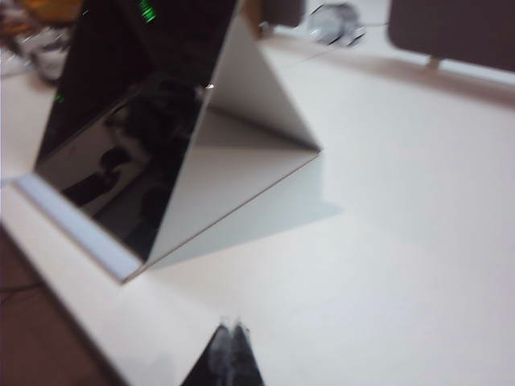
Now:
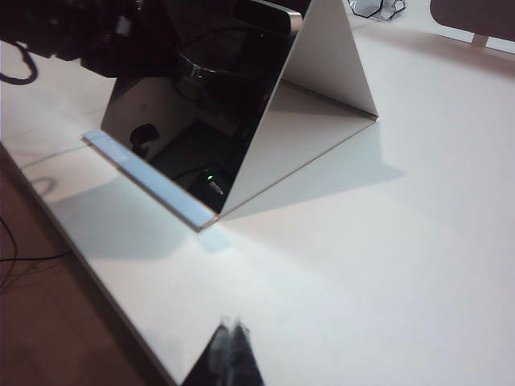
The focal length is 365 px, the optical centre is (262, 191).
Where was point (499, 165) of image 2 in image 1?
[451, 179]
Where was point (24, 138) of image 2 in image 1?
out of view
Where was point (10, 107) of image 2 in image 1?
out of view
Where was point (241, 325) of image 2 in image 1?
moved
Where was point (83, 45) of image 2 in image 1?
moved
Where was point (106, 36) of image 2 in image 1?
moved
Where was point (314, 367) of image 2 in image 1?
out of view
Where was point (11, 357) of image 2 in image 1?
out of view
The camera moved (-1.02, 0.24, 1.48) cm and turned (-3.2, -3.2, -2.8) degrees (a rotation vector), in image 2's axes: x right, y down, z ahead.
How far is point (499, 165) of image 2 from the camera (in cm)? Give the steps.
Match in image 1: (451, 179)
Lens distortion: small
Without the rotation = (451, 179) rotated by (3.2, 3.2, 2.8) degrees = (479, 168)
Parallax in x = 479 − 499 = -20 px
Pixels from centre = 479 − 262 = 217 px
Depth = (focal length × move right − pixels from centre × move ahead) / parallax = (365 × (-1.02) − 217 × 1.48) / (-20) = (-372.3 − 321.16) / (-20) = -693.46 / (-20) = 34.7 cm
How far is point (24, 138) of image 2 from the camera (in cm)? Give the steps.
Match in image 1: out of view, so can't triangulate
Estimated depth ≈ 38.3 cm
